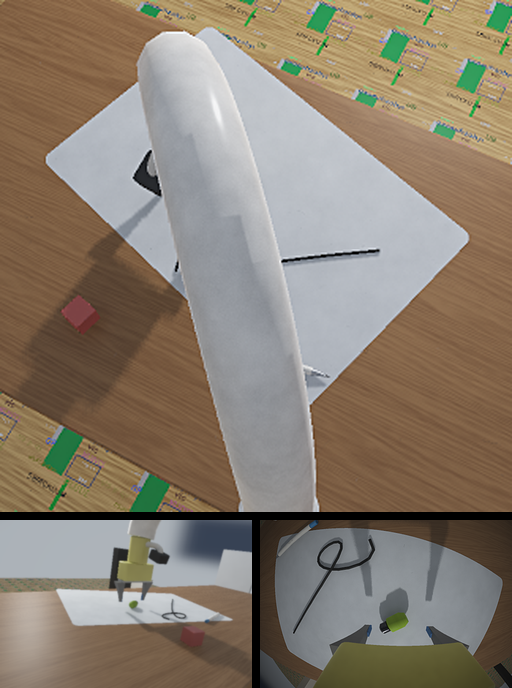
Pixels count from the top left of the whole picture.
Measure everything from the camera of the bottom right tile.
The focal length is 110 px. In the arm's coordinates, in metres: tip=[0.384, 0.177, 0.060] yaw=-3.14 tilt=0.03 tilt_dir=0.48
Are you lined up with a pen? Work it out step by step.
Pen: pixel (297, 537)
Spot straight below the gripper: (399, 627)
Error right in the image ≈ -0.186 m
Error up in the image ≈ 0.143 m
Image right, in the arm's axes = (cos(yaw), sin(yaw)) = (cos(-3.14), sin(-3.14)) = (-1.000, -0.002)
Image up, in the arm's axes = (-sin(yaw), cos(yaw)) = (0.002, -1.000)
Move = error right * image right + error up * image up = -0.186 * (-1.000, -0.002) + 0.143 * (0.002, -1.000) = (0.186, -0.143) m
Goal = tip + move = (0.384, 0.177) + (0.186, -0.143) = (0.570, 0.034) m
Distance to move = sqrt(0.186^2 + (-0.143)^2) = 0.235 m
Lined up (within 0.02 m)? 0.235 >= 0.02, so no
